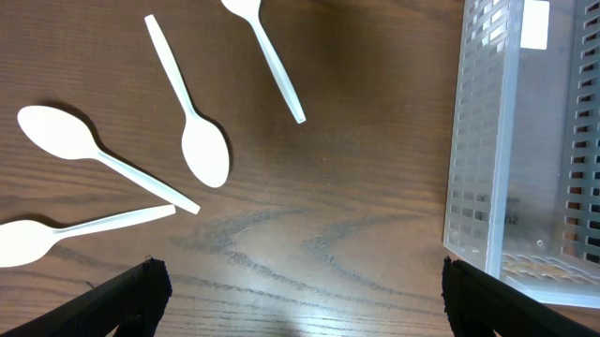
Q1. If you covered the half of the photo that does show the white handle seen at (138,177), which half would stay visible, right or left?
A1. Right

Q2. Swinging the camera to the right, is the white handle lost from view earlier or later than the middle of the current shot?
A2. Earlier

